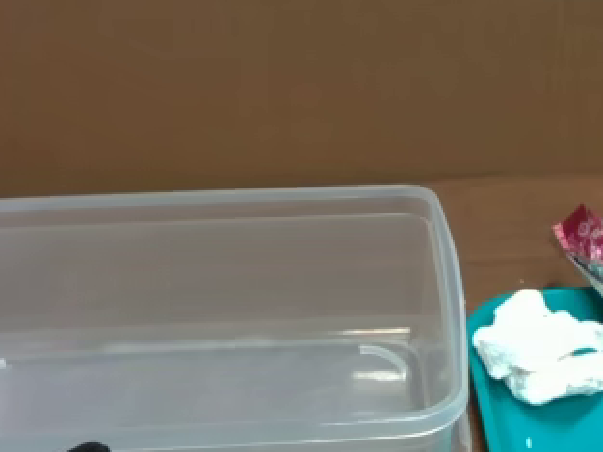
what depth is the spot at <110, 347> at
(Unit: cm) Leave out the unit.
41.1
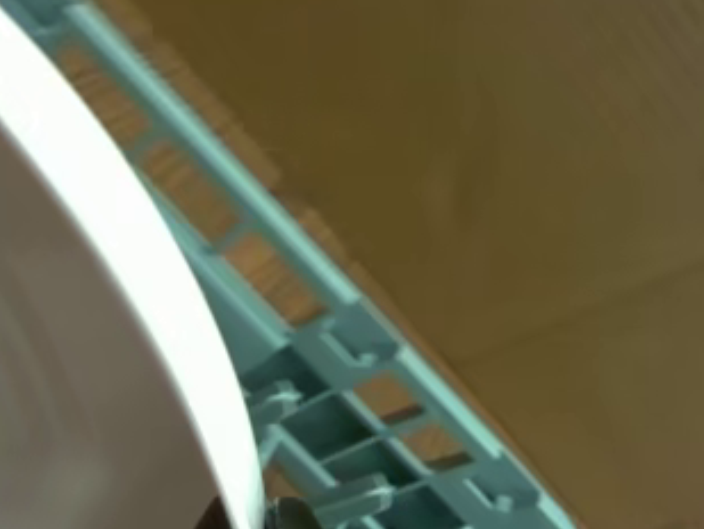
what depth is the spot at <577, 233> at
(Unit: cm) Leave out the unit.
43.5
